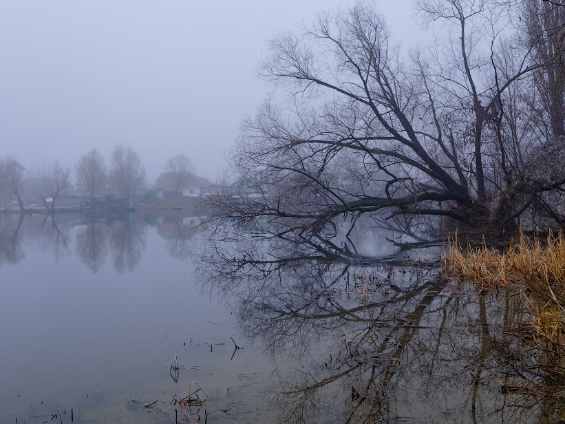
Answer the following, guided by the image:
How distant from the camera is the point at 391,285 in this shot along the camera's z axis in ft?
33.2

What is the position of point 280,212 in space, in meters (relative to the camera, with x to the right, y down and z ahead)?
(-0.11, 0.00, 15.85)

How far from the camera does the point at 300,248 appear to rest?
17.4m

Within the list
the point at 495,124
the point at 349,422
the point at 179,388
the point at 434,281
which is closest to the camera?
the point at 349,422

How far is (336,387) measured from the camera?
5055mm

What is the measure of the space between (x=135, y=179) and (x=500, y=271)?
234ft

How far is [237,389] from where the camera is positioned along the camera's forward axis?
16.9ft

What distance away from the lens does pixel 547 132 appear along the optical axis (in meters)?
14.9

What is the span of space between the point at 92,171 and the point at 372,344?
220 ft

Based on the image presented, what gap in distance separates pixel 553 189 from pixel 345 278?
5.63 meters

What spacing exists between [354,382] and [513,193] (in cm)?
1085

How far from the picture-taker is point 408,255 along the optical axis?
48.1 ft

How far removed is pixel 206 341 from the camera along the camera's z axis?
703 centimetres

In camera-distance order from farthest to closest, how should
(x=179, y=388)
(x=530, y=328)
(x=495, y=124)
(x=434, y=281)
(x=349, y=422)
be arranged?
(x=495, y=124)
(x=434, y=281)
(x=530, y=328)
(x=179, y=388)
(x=349, y=422)

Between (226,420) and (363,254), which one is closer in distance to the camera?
(226,420)

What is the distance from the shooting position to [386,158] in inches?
662

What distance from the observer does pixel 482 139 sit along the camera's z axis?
15.9 m

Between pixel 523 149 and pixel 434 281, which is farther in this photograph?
pixel 523 149

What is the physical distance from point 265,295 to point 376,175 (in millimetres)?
11668

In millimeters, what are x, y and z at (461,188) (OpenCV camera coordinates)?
(5661, -780, 16834)

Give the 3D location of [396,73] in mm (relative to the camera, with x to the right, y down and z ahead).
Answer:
(3668, -4561, 16911)

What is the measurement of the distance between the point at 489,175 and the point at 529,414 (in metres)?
14.5

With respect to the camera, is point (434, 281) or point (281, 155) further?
point (281, 155)
